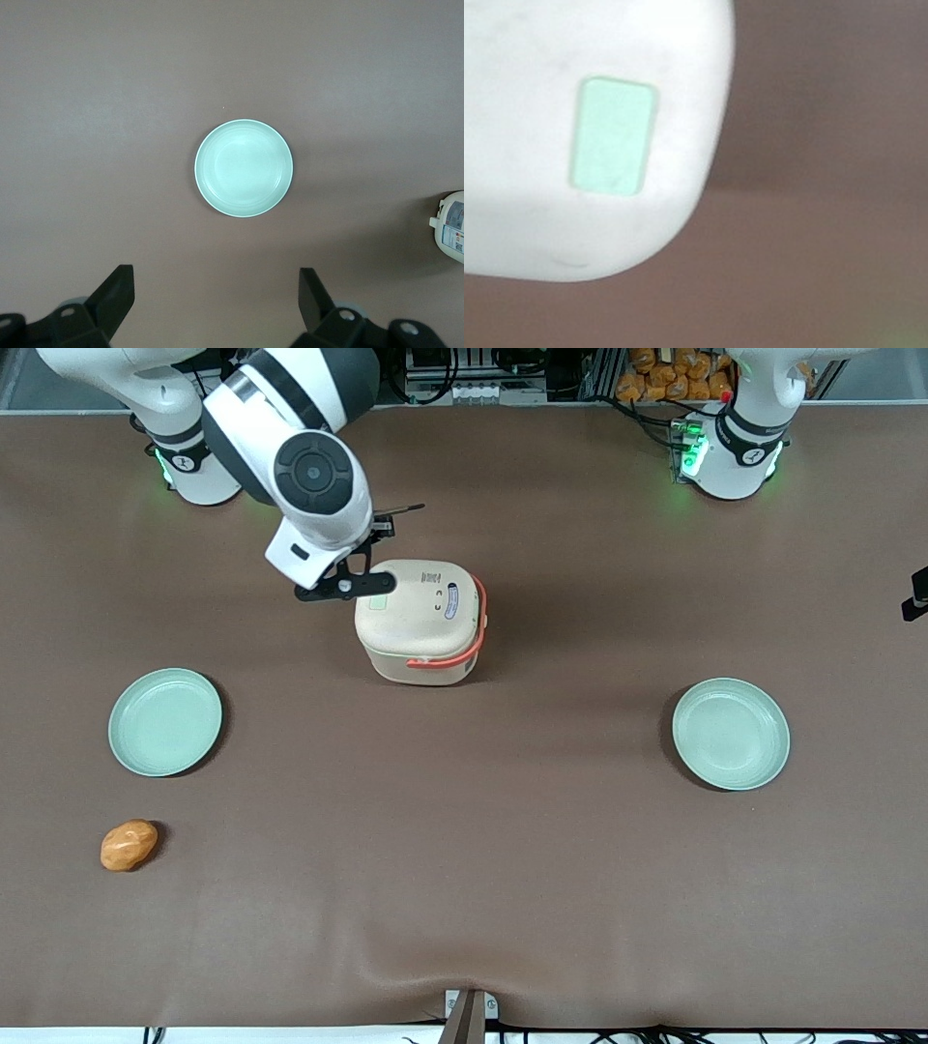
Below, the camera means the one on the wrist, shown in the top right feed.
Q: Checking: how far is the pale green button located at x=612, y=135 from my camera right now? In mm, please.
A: 204 mm
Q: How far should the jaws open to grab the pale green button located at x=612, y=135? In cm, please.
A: 2.6 cm
